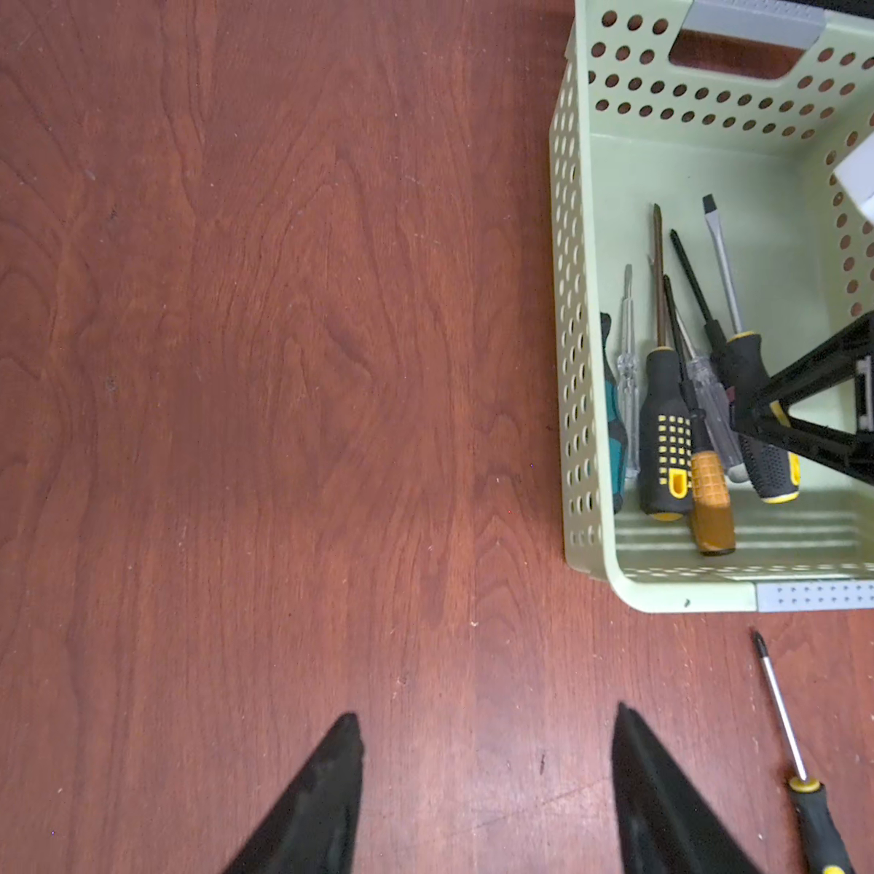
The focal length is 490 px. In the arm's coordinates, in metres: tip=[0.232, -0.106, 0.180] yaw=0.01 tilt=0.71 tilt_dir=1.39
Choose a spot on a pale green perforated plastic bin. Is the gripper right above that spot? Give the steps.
Pale green perforated plastic bin: pixel (660, 132)
Spot straight below the gripper: (442, 622)
Error right in the picture ≈ 0.139 m
Error up in the picture ≈ 0.294 m
Picture right, in the arm's axes = (cos(yaw), sin(yaw)) = (cos(0.01), sin(0.01)) = (1.000, 0.010)
Picture up, in the arm's axes = (-sin(yaw), cos(yaw)) = (-0.010, 1.000)
Move = error right × picture right + error up × picture up = 0.139 × (1.000, 0.010) + 0.294 × (-0.010, 1.000) = (0.136, 0.295) m
New position = tip + move = (0.232, -0.106) + (0.136, 0.295) = (0.368, 0.189) m
Distance to move = √(0.136² + 0.295²) = 0.325 m
Lined up (within 0.02 m)? 0.325 ≥ 0.02, so no
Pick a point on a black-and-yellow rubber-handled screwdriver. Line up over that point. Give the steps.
Black-and-yellow rubber-handled screwdriver: pixel (820, 842)
Spot straight below the gripper: (442, 622)
Error right in the picture ≈ 0.197 m
Error up in the picture ≈ -0.103 m
Picture right, in the arm's axes = (cos(yaw), sin(yaw)) = (cos(0.01), sin(0.01)) = (1.000, 0.010)
Picture up, in the arm's axes = (-sin(yaw), cos(yaw)) = (-0.010, 1.000)
Move = error right × picture right + error up × picture up = 0.197 × (1.000, 0.010) + (-0.103) × (-0.010, 1.000) = (0.198, -0.101) m
New position = tip + move = (0.232, -0.106) + (0.198, -0.101) = (0.430, -0.207) m
Distance to move = √(0.198² + (-0.101)²) = 0.222 m
Lined up already (within 0.02 m)? 0.222 ≥ 0.02, so no
